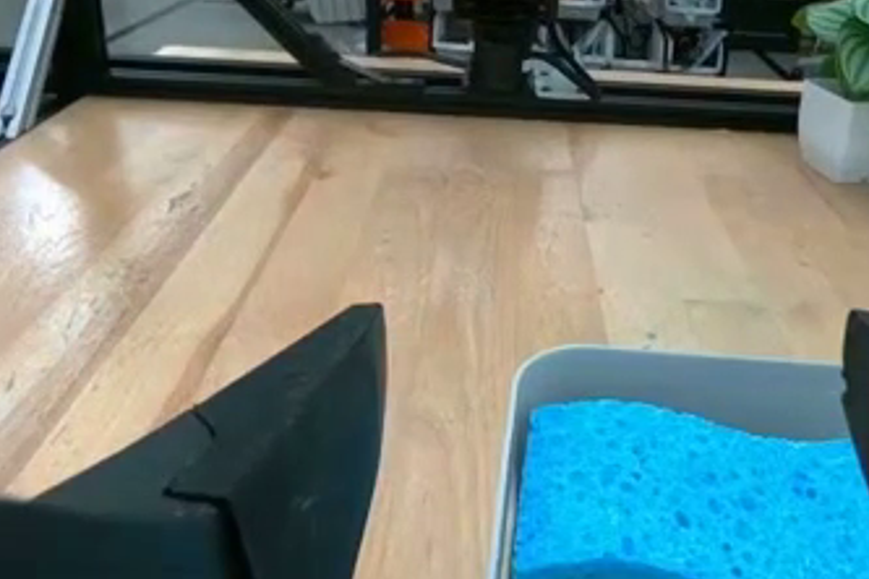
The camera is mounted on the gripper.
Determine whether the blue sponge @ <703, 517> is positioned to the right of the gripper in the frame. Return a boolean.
True
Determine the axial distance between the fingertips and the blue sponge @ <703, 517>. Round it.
About 8 cm along the axis.
